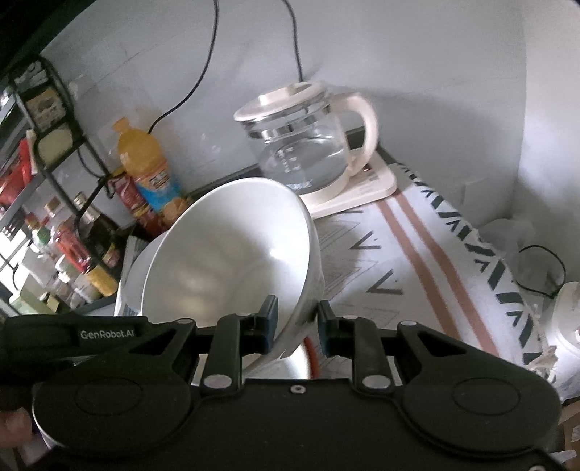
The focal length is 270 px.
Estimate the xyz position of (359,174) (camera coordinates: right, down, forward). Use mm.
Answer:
(114, -118, 476)

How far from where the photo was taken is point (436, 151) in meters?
0.64

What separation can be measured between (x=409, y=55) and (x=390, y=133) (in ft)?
0.66

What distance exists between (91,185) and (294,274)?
61.9 centimetres

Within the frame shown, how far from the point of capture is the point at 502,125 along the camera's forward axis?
59.9 cm

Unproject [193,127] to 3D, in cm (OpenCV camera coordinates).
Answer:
(-21.8, -23.4, 50.4)

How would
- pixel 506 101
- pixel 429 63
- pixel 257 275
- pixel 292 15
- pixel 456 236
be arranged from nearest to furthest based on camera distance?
pixel 257 275 < pixel 456 236 < pixel 292 15 < pixel 429 63 < pixel 506 101

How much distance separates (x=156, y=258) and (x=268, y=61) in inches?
17.37

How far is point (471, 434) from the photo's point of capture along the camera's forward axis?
0.03 metres

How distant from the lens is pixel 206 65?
1.346ft

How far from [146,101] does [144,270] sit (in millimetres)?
352

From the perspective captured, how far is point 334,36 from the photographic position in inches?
16.56

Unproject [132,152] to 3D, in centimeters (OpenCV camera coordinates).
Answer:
(-31.4, -16.5, 42.7)

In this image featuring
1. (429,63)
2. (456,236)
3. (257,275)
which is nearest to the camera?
(257,275)

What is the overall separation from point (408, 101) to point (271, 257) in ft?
1.80

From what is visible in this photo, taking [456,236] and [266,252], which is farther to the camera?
[456,236]

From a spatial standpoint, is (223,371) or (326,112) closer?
(223,371)

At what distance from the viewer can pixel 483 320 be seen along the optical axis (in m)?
0.25

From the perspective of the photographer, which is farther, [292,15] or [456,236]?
[292,15]

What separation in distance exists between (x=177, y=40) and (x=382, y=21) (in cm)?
41.2

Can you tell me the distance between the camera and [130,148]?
1.387 ft

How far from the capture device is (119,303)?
43.9cm

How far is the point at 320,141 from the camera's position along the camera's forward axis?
0.39m
